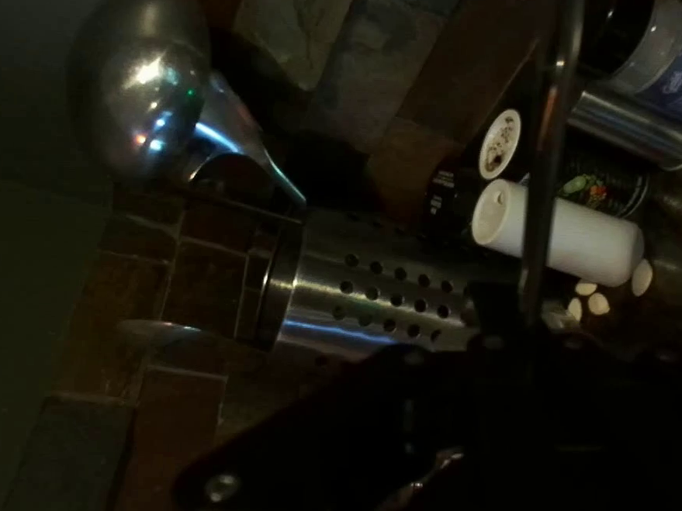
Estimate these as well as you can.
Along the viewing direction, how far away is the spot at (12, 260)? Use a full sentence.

The z-distance from the camera to the spot at (12, 260) is 38.1 cm.

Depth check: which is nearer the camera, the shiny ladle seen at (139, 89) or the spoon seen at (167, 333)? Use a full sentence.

Comparing the shiny ladle seen at (139, 89) and the spoon seen at (167, 333), the smaller distance from the camera belongs to the shiny ladle.

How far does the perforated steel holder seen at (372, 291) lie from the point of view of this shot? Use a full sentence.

The distance from the camera to the perforated steel holder seen at (372, 291) comes out to 31.9 cm.

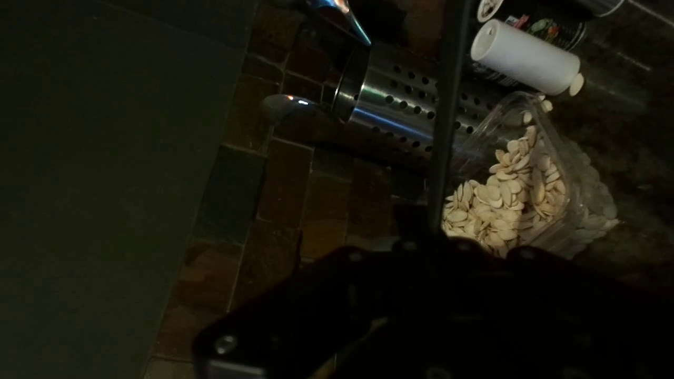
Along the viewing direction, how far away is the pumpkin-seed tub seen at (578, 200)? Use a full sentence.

The z-distance from the camera to the pumpkin-seed tub seen at (578, 200) is 24.5 cm.

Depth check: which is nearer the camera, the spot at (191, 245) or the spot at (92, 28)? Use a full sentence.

Comparing the spot at (191, 245) and the spot at (92, 28), the smaller distance from the camera belongs to the spot at (191, 245).

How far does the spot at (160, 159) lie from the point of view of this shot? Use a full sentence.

The distance from the camera to the spot at (160, 159) comes out to 36.7 cm.

